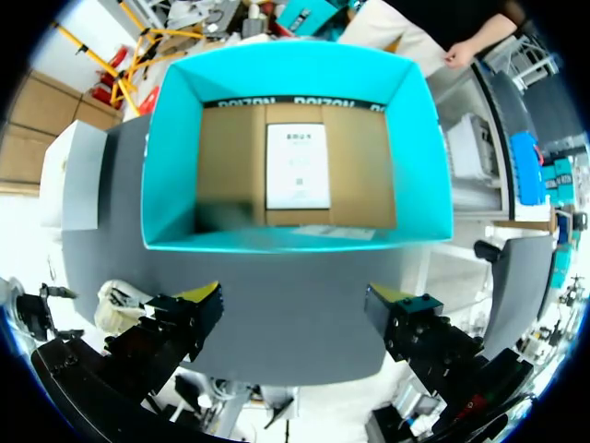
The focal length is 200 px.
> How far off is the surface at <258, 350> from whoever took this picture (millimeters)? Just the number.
350
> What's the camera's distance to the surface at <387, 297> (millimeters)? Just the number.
89
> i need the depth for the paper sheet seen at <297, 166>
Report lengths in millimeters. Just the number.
345
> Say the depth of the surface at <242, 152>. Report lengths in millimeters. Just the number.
342
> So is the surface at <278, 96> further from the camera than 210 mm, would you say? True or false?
True
